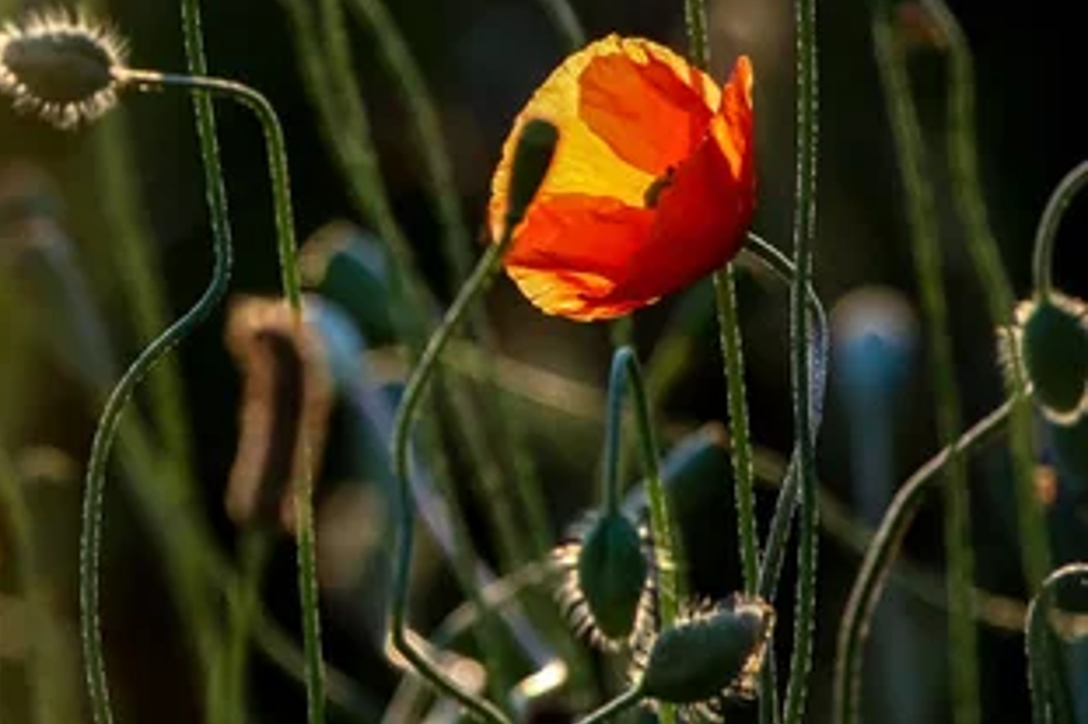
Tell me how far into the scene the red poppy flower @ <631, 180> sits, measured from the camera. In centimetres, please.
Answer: The red poppy flower @ <631, 180> sits about 88.8 cm away.
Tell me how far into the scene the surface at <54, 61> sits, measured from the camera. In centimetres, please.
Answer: The surface at <54, 61> sits about 81.4 cm away.
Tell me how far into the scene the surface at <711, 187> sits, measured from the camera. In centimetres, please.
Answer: The surface at <711, 187> sits about 78.7 cm away.
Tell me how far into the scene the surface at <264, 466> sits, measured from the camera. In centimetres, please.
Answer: The surface at <264, 466> sits about 90.8 cm away.
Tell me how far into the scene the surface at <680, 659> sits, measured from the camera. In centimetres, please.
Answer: The surface at <680, 659> sits about 74.4 cm away.
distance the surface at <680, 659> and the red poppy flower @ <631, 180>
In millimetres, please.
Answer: About 163 mm apart.
